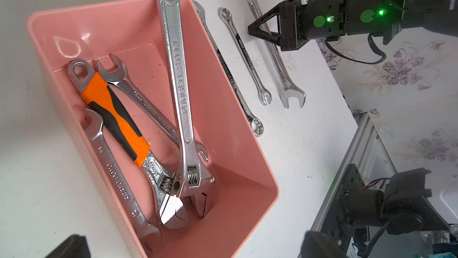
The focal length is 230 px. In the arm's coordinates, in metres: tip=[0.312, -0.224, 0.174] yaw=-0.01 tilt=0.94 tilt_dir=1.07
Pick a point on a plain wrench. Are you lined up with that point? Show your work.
Plain wrench: at (116, 174)
Spot straight below the gripper: (107, 217)
Error right in the picture ≈ 0.002 m
Error up in the picture ≈ 0.038 m
Picture right, in the arm's axes = (cos(yaw), sin(yaw)) = (cos(-0.01), sin(-0.01)) = (1.000, -0.010)
Picture up, in the arm's axes = (-sin(yaw), cos(yaw)) = (0.010, 1.000)
Move = error right × picture right + error up × picture up = 0.002 × (1.000, -0.010) + 0.038 × (0.010, 1.000) = (0.002, 0.038) m
Target = tip + move = (0.312, -0.224) + (0.002, 0.038) = (0.314, -0.186) m
Length of the move = √(0.002² + 0.038²) = 0.038 m
Lined up (within 0.02 m)? 0.038 ≥ 0.02, so no
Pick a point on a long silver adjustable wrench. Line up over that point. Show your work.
Long silver adjustable wrench: at (178, 83)
Spot straight below the gripper: (107, 217)
Error right in the picture ≈ 0.046 m
Error up in the picture ≈ 0.126 m
Picture right, in the arm's axes = (cos(yaw), sin(yaw)) = (cos(-0.01), sin(-0.01)) = (1.000, -0.010)
Picture up, in the arm's axes = (-sin(yaw), cos(yaw)) = (0.010, 1.000)
Move = error right × picture right + error up × picture up = 0.046 × (1.000, -0.010) + 0.126 × (0.010, 1.000) = (0.047, 0.126) m
Target = tip + move = (0.312, -0.224) + (0.047, 0.126) = (0.359, -0.098) m
Length of the move = √(0.047² + 0.126²) = 0.134 m
Lined up to begin with (within 0.02 m)? 0.134 ≥ 0.02, so no
